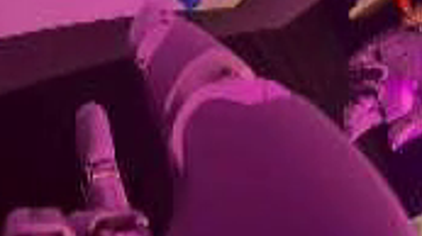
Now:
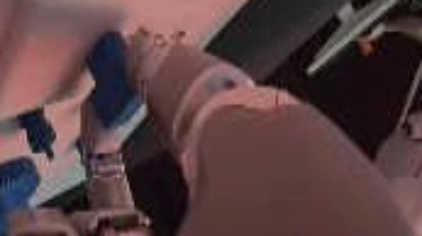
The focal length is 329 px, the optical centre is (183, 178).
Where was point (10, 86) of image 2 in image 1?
out of view
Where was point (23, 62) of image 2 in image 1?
out of view
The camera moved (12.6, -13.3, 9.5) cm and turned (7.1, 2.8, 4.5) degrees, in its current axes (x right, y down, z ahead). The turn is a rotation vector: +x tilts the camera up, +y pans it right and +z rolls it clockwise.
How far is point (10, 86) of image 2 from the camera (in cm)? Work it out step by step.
Same point in image 1: out of view, so can't triangulate
Depth ≈ 10.6 cm
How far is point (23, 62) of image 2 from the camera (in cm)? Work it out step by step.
Same point in image 1: out of view, so can't triangulate
Depth ≈ 10.1 cm
